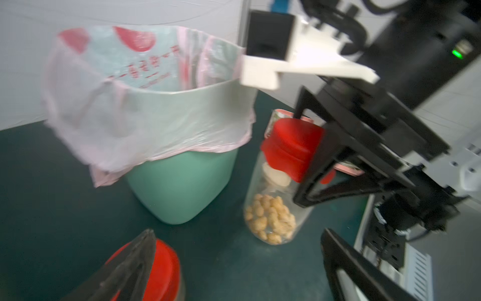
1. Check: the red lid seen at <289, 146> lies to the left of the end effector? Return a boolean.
false
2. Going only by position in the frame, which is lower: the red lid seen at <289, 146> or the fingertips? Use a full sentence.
The fingertips are lower in the frame.
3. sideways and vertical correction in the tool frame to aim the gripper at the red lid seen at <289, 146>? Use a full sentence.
The gripper should go 44 millimeters to the right and 23 millimeters up.
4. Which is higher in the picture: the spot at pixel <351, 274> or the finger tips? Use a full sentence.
The finger tips are higher in the picture.
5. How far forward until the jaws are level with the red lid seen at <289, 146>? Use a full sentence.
In the pointing direction, the distance still to close between the jaws and the red lid seen at <289, 146> is 64 millimeters.
